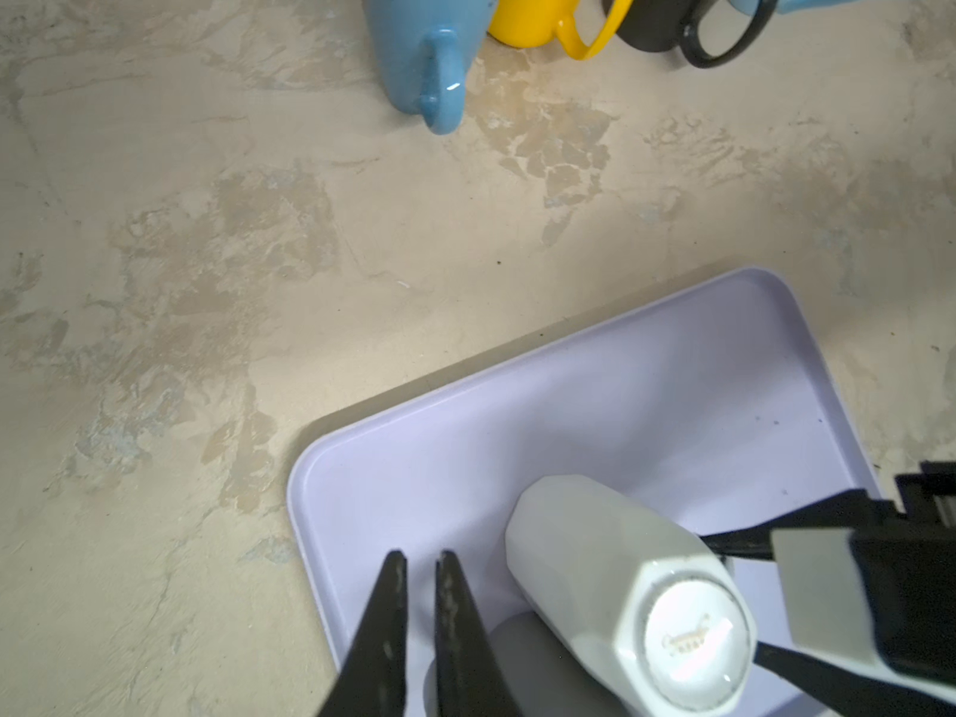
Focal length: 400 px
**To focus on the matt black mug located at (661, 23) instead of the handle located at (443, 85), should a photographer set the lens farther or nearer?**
Farther

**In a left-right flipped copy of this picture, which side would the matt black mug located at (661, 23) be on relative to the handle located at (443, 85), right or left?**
Left

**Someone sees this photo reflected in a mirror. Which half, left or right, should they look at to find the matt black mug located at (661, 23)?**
Left

